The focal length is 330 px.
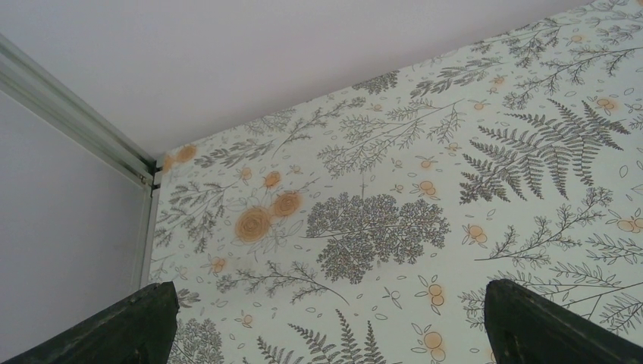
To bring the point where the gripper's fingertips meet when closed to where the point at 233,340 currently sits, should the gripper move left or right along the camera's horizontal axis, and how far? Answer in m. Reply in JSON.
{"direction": "left", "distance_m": 0.079}

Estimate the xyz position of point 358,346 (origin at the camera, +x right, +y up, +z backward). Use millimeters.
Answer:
(27, -128, -252)

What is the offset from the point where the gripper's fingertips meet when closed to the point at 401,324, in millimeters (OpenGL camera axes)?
(59, -76, -157)

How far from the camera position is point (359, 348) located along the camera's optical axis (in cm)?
25.2

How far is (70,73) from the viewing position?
35.2 centimetres

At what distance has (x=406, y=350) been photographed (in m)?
0.242

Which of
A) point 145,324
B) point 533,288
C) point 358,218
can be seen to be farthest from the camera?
point 358,218

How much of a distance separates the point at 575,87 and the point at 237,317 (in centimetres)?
38.8

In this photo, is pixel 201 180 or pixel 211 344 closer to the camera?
pixel 211 344

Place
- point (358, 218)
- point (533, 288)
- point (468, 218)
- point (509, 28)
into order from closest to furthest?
point (533, 288) < point (468, 218) < point (358, 218) < point (509, 28)

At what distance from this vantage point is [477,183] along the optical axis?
294mm

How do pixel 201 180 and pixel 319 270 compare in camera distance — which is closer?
pixel 319 270

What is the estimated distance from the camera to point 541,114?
12.31 inches

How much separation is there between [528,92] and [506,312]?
318 mm

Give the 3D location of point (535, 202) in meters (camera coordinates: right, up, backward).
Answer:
(0.178, -0.018, -0.272)

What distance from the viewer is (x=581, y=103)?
30.7 centimetres

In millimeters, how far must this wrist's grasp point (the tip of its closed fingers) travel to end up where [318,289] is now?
199

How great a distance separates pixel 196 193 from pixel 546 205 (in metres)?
0.354

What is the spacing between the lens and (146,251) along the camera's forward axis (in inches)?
15.10

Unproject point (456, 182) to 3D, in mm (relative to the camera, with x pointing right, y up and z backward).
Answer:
(123, -1, -301)

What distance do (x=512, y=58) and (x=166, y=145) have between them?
1.464 feet

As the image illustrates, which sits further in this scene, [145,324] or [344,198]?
[344,198]

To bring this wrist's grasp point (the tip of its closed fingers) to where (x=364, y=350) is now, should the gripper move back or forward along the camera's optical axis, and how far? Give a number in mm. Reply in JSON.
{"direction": "forward", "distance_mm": 155}

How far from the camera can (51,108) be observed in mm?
350

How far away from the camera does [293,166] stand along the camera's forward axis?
1.197ft

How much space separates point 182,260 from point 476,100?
35.1 cm

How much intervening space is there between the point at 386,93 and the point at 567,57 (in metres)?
0.189
